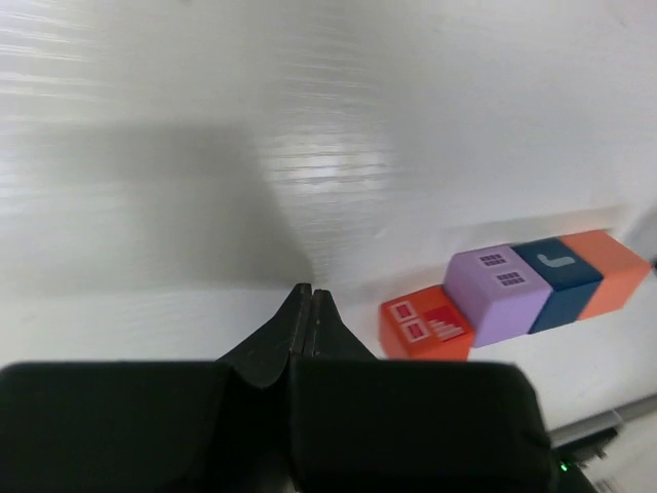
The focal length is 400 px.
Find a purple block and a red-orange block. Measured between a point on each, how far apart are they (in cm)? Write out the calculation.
Purple block: pixel (498, 292), depth ≈ 15.6 cm
Red-orange block: pixel (423, 326), depth ≈ 16.5 cm
Gap in the image plane ≈ 3.1 cm
Depth gap = 16.5 - 15.6 = 0.9 cm
Total distance = √(gap in the image plane² + depth gap²) = √(3.1² + 0.9²) = 3.2 cm
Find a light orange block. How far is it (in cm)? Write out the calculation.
Position in the image: (623, 269)
Edges: (600, 230), (618, 309)
Apparent size = √((618 - 600)² + (309 - 230)²) = 81 px
Physical size ≈ 3.9 cm
Distance from the camera = focal length · physical size / apparent size = 400 · 3.9 / 81 = 19.3 cm
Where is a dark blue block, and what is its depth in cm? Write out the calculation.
Position in the image: (571, 276)
Edges: (553, 238), (570, 322)
Apparent size = √((570 - 553)² + (322 - 238)²) = 86 px
Physical size ≈ 3.9 cm
Distance from the camera = focal length · physical size / apparent size = 400 · 3.9 / 86 = 18.1 cm
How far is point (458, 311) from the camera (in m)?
0.169
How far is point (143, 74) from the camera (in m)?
0.092
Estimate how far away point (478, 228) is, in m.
0.169
